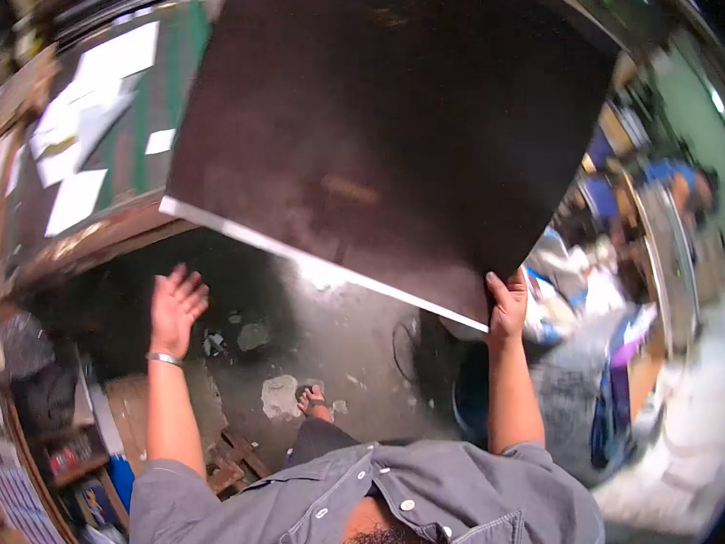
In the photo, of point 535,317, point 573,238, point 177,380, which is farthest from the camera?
point 573,238

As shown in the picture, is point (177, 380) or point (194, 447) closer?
point (194, 447)

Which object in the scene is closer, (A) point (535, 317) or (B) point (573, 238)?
(A) point (535, 317)

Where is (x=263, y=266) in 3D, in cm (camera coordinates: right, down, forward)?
(-43.1, -2.3, 125.3)

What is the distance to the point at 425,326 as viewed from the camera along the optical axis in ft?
4.386

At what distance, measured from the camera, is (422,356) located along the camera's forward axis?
1.323m

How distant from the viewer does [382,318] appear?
1.360 meters

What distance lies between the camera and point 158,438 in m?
0.311

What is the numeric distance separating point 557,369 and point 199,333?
1.363 meters

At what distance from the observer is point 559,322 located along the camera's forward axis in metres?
0.778

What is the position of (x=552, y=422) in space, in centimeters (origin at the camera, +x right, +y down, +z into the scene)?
(58.6, 43.6, 67.5)

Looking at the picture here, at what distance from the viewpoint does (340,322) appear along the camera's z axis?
132.4 centimetres

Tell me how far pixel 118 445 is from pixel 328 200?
4.530 ft

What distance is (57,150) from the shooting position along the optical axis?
0.423 metres

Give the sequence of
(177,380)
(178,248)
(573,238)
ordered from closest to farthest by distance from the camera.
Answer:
(177,380) → (178,248) → (573,238)

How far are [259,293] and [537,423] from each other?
114.5 cm

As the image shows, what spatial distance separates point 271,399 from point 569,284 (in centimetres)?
123.6

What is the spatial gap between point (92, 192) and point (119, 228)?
14.7 centimetres

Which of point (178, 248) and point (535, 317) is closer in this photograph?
point (535, 317)

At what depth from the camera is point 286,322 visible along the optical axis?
4.081 feet

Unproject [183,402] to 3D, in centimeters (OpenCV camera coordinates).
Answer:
(-27.4, 20.8, 37.5)

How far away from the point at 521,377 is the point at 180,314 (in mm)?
569

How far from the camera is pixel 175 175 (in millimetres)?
381
